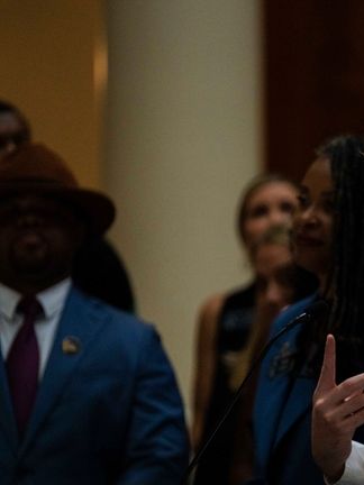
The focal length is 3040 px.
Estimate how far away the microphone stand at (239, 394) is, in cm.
602.9
